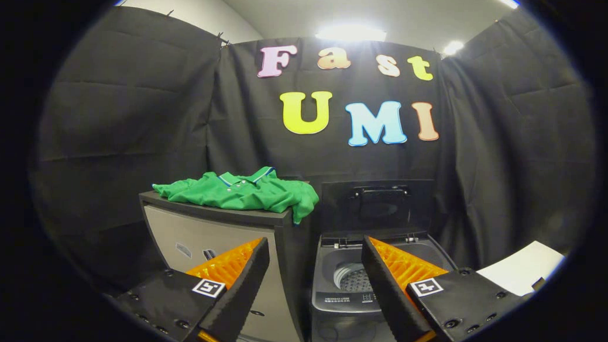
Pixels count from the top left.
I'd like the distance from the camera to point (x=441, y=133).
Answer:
99.3 cm
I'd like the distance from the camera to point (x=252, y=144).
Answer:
110.6 cm
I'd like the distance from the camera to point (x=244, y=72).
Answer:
105.0 cm
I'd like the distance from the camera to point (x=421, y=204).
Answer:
49.8 cm
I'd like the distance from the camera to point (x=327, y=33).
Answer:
195.0 cm
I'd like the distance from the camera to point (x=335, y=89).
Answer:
108.8 cm
